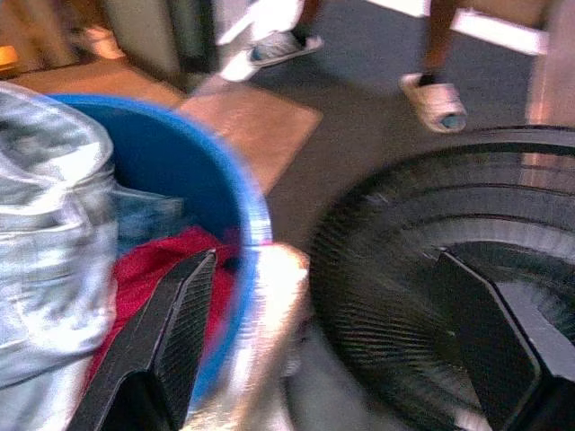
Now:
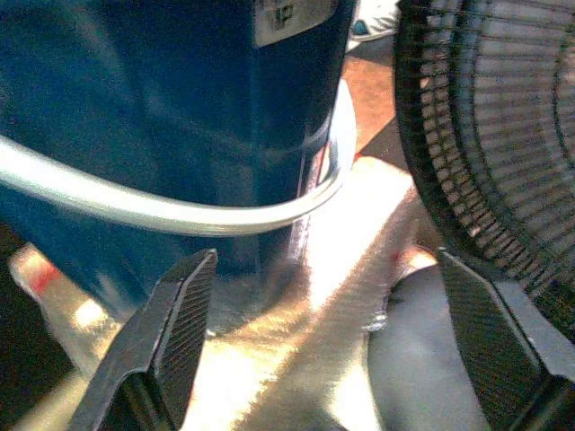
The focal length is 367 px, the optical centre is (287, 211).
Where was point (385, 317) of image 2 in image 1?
[294, 360]
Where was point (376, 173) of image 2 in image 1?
[284, 266]
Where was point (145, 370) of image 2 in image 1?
on the gripper
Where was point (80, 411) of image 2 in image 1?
on the gripper
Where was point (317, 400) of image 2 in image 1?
out of view
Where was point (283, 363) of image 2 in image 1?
out of view
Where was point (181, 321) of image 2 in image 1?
on the gripper
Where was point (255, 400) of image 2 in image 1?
out of view
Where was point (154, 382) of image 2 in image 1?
on the gripper
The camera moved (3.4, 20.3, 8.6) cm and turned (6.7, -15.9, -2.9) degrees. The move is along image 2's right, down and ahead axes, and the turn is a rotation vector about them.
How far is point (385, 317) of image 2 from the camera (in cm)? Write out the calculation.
In image 1: (294, 360)
Lens distortion: small
Corrected for the turn = (294, 360) rotated by (-6.7, 15.9, 2.9) degrees = (393, 424)
Parallax in y = 424 - 317 = 107 px
Pixels from centre = 424 - 211 = 213 px
Depth = (focal length * move down - pixels from centre * move ahead) / parallax = (367 * 20.3 - 213 * 8.6) / 107 = (7450.1 - 1831.8) / 107 = 5618.3 / 107 = 52.5 cm
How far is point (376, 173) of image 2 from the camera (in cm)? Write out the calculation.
In image 1: (284, 266)
Lens distortion: small
Corrected for the turn = (284, 266) rotated by (-6.7, 15.9, 2.9) degrees = (385, 316)
Parallax in y = 316 - 173 = 143 px
Pixels from centre = 316 - 211 = 105 px
Depth = (focal length * move down - pixels from centre * move ahead) / parallax = (367 * 20.3 - 105 * 8.6) / 143 = (7450.1 - 903) / 143 = 6547.1 / 143 = 45.8 cm
